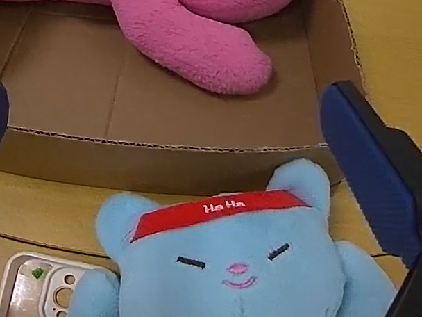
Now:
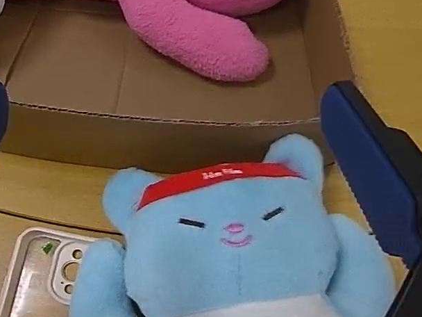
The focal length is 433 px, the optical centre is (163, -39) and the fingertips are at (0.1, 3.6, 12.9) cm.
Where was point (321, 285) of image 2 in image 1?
out of view
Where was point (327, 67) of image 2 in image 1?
[331, 75]
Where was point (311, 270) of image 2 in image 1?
[317, 308]
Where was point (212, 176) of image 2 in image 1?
[213, 209]
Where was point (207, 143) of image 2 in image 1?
[208, 168]
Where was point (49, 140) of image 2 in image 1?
[39, 161]
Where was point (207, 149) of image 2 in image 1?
[208, 173]
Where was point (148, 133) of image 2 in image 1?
[144, 158]
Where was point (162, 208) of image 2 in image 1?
[158, 242]
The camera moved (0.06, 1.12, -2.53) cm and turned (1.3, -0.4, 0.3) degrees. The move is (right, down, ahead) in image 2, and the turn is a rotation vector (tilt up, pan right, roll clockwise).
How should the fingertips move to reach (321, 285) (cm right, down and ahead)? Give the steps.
In image 1: out of view, so can't triangulate
Depth by eye ≈ 15.3 cm
Right of the camera ≈ 7.5 cm
Down from the camera ≈ 15.4 cm
Offset = (right, down, depth) − fingertips = (7.5, 15.4, 15.3) − (0.1, 3.6, 12.9) = (7.4, 11.8, 2.4) cm
Would closing now pinch that exact spot? no
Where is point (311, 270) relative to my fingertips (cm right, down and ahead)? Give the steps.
In image 1: (317, 308)
Lens distortion: too large to triangulate
Depth by eye ≈ 15.7 cm
Right of the camera ≈ 7.0 cm
Down from the camera ≈ 14.5 cm
Offset = (right, down, depth) − fingertips = (7.0, 14.5, 15.7) − (0.1, 3.6, 12.9) = (6.9, 10.9, 2.8) cm
Would closing now pinch that exact spot? no
